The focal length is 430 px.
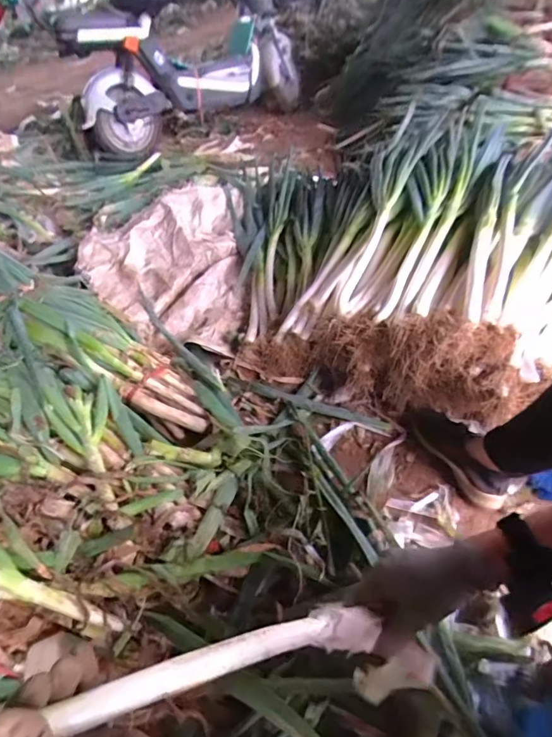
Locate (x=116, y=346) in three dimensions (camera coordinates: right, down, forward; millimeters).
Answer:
(-356, -49, 962)

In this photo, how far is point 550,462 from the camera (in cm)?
65.9

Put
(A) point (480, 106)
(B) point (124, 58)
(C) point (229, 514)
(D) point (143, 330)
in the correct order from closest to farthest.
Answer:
(C) point (229, 514) < (D) point (143, 330) < (A) point (480, 106) < (B) point (124, 58)

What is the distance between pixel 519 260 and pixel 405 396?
42.4cm

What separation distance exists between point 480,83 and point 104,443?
1.951m

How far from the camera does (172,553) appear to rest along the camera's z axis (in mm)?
695

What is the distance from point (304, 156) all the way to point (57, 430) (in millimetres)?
1688

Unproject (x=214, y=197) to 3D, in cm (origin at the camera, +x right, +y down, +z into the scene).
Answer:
(-21.6, -59.6, 153.2)

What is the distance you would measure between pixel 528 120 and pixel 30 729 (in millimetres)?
2214

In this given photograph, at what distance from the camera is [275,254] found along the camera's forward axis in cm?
136.9

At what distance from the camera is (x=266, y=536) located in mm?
748

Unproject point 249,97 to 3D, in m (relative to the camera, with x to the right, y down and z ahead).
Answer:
(-0.141, -1.433, 2.351)

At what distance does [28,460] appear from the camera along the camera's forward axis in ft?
2.392

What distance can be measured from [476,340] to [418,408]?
0.668 feet

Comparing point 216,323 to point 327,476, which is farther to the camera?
point 216,323

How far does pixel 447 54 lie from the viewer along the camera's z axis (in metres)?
1.875

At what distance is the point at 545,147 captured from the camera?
3.879 ft

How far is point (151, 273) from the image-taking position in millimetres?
1359

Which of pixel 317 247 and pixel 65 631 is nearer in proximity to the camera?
pixel 65 631

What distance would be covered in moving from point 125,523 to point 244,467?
9.65 inches

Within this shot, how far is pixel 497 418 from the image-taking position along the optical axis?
862mm

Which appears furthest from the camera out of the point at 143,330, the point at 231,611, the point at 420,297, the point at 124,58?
the point at 124,58
